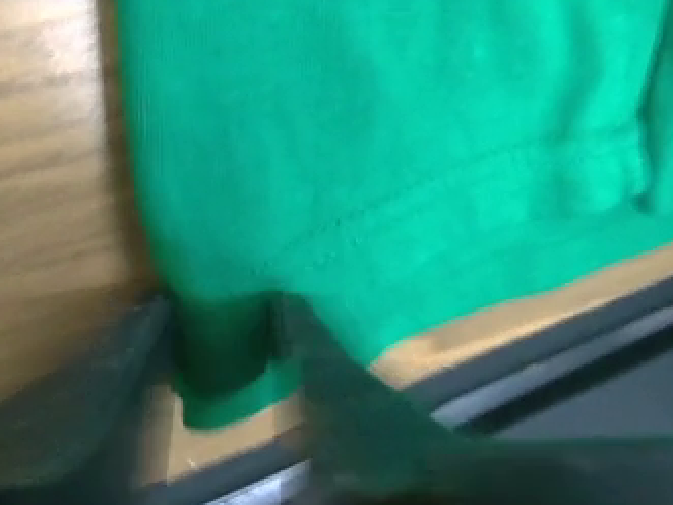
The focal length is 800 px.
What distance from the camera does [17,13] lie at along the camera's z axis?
11.4 cm

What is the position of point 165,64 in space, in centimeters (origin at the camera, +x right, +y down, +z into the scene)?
(-2.8, -3.1, 12.8)

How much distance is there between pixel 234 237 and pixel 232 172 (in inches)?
0.48

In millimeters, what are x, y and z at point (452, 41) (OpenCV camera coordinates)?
(23, -42, 159)

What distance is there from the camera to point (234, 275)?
0.15 metres

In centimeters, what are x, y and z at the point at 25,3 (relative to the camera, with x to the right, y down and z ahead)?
(-4.7, -3.7, 11.4)

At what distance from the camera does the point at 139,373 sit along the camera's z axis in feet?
0.35

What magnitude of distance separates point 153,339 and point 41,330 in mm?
30

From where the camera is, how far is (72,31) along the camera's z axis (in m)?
0.12

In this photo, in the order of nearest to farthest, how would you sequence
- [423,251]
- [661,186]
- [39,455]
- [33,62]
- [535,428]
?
[39,455] < [33,62] < [423,251] < [661,186] < [535,428]

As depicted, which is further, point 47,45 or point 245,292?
point 245,292

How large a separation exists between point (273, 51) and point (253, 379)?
2.50 inches

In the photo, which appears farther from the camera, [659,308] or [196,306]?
[659,308]

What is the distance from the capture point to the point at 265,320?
0.509 ft

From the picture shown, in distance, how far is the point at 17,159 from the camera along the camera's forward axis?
0.12 meters

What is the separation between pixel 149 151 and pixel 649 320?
7.08 inches

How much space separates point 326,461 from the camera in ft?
0.25

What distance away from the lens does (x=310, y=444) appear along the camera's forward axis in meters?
0.08

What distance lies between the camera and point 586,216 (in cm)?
19.7

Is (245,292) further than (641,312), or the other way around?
(641,312)

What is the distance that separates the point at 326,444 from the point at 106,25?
0.08m

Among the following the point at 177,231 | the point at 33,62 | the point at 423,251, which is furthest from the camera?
the point at 423,251
